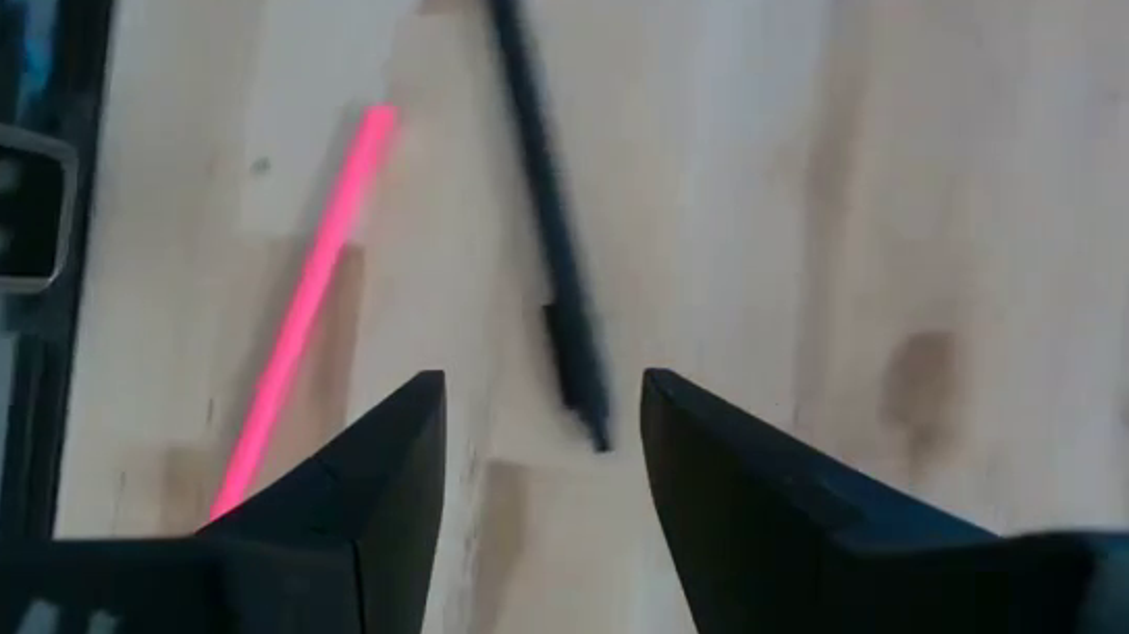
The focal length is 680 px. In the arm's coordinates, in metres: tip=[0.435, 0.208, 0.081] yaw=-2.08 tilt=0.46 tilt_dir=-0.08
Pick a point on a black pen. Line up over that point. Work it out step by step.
Black pen: pixel (562, 289)
Going straight down, the gripper lands at: (587, 367)
Error right in the picture ≈ -0.006 m
Error up in the picture ≈ 0.021 m
Picture right, in the arm's axes = (cos(yaw), sin(yaw)) = (cos(-2.08), sin(-2.08)) = (-0.487, -0.873)
Picture up, in the arm's axes = (-sin(yaw), cos(yaw)) = (0.873, -0.487)
Move = error right × picture right + error up × picture up = -0.006 × (-0.487, -0.873) + 0.021 × (0.873, -0.487) = (0.021, -0.005) m
Goal = tip + move = (0.435, 0.208) + (0.021, -0.005) = (0.456, 0.203) m
Length of the move = √(0.021² + (-0.005)²) = 0.022 m
Lined up before moving (within 0.02 m)? 0.022 ≥ 0.02, so no
